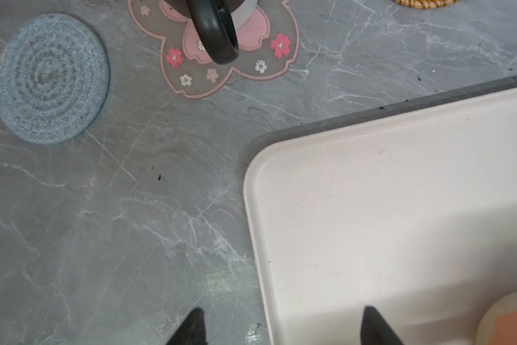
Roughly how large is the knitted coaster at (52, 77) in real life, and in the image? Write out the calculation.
Actual size ≈ 10.9 cm
Edge pixels: (27, 141), (76, 18)
Apparent size = √((76 − 27)² + (141 − 18)²) = 132 px
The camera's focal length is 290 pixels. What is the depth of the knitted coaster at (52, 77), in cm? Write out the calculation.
Depth = focal length × actual size / apparent size = 290 × 10.9 / 132 = 23.9 cm
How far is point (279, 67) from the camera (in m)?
0.242
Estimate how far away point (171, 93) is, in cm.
25.2
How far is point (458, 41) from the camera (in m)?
0.231
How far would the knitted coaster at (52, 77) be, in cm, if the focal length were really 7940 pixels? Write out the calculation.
Depth = focal length × actual size / apparent size = 7940 × 10.9 / 132 = 655.7 cm
